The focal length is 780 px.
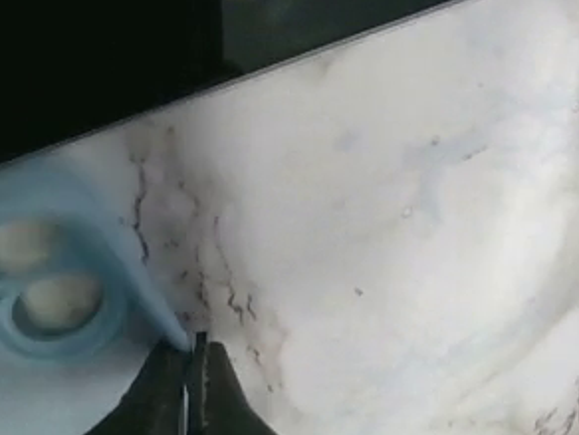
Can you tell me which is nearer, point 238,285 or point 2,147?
point 2,147

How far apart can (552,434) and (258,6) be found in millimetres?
165

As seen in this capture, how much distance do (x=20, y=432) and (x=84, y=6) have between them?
0.323ft

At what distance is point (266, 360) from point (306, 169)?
5.1 cm

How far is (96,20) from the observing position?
0.325 feet

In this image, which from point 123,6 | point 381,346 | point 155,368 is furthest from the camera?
point 381,346

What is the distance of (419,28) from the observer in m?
0.118

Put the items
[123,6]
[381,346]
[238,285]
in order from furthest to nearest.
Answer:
[381,346]
[238,285]
[123,6]

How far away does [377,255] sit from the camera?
15.0 centimetres

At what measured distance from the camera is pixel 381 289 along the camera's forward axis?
0.516ft

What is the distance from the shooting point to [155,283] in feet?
0.457

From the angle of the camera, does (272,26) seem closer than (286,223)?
Yes

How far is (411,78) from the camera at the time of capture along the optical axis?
0.406ft

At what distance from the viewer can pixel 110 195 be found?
123 millimetres

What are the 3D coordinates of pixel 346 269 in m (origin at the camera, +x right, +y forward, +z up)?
(0.011, 0.151, -0.010)

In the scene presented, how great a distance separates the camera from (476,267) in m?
0.161

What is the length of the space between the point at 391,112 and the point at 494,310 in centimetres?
6.5

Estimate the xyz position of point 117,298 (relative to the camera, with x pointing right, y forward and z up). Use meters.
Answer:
(-0.031, 0.140, -0.015)

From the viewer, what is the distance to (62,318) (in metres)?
0.141

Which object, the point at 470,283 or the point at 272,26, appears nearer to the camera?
the point at 272,26

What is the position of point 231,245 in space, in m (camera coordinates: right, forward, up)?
(-0.011, 0.138, -0.005)

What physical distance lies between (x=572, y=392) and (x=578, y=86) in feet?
0.337

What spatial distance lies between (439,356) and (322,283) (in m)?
0.044
